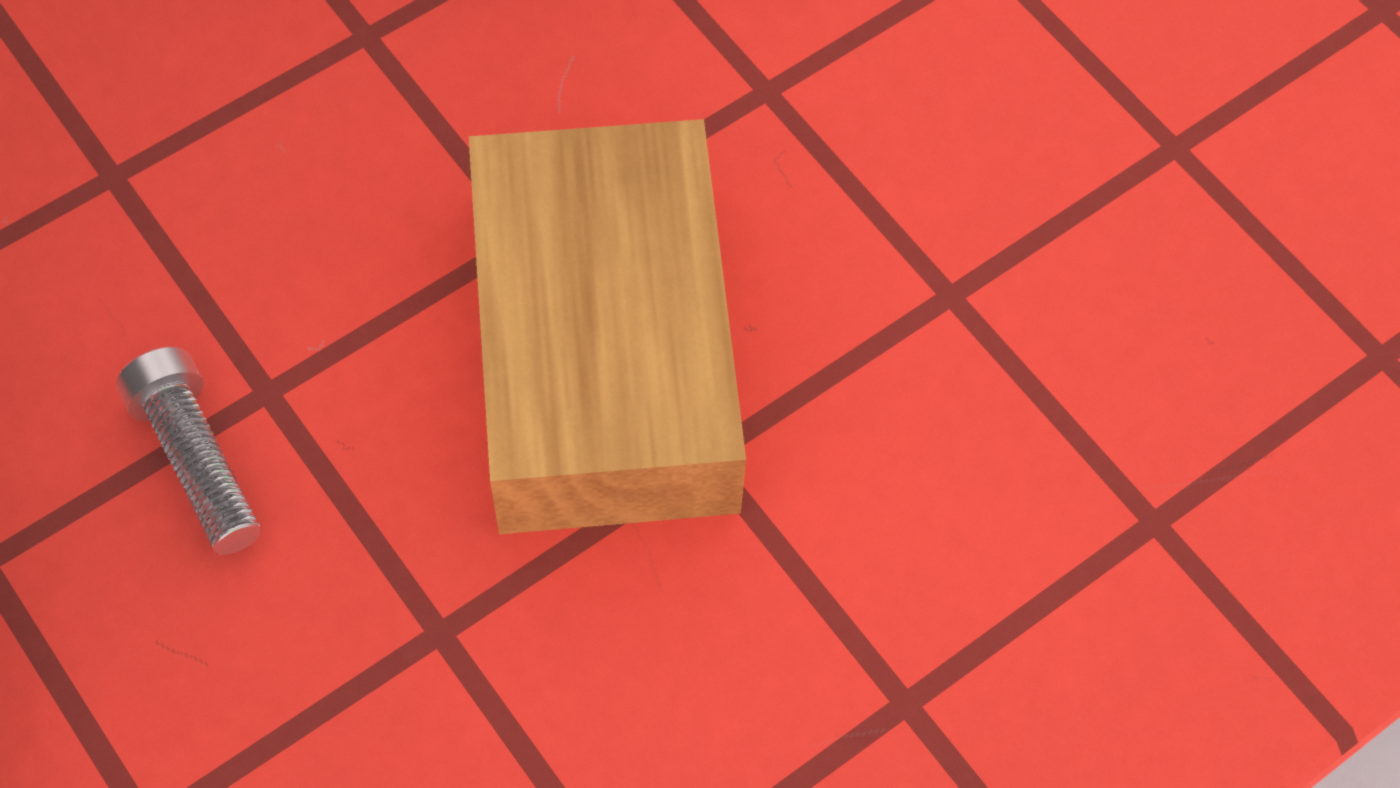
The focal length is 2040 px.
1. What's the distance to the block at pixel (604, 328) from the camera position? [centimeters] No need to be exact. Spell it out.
Thirty-one centimetres
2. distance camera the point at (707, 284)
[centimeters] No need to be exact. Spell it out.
Thirty-two centimetres
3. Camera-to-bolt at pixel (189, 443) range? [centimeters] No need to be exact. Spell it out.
Thirty-one centimetres
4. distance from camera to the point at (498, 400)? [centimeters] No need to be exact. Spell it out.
Thirty-one centimetres
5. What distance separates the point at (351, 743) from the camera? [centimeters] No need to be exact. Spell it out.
Thirty centimetres
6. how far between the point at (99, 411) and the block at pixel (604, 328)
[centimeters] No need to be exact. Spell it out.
Eight centimetres
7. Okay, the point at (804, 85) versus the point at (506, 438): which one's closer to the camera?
The point at (506, 438)
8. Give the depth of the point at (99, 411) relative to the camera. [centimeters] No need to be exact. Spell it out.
Thirty-three centimetres
